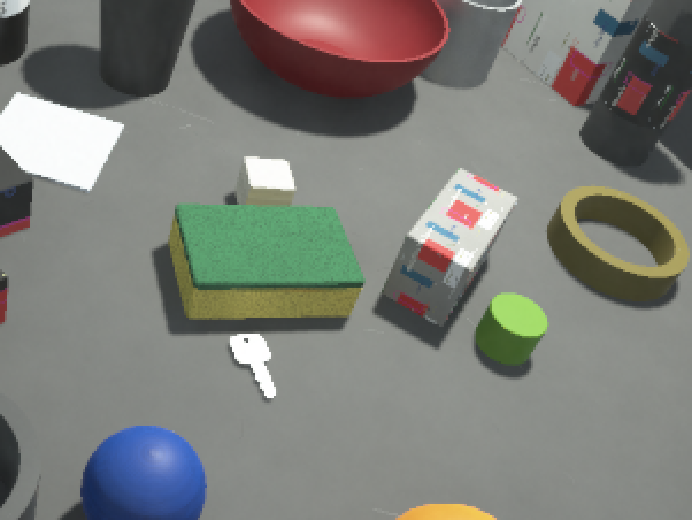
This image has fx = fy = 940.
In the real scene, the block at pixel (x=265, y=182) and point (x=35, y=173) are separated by 6 in, point to point.
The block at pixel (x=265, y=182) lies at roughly 24 in from the camera.
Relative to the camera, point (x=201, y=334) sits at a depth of 21 in.
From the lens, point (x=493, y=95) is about 33 in away.
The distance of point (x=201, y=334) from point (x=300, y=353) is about 2 in.
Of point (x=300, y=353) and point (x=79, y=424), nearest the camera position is point (x=79, y=424).
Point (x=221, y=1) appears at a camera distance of 33 in.
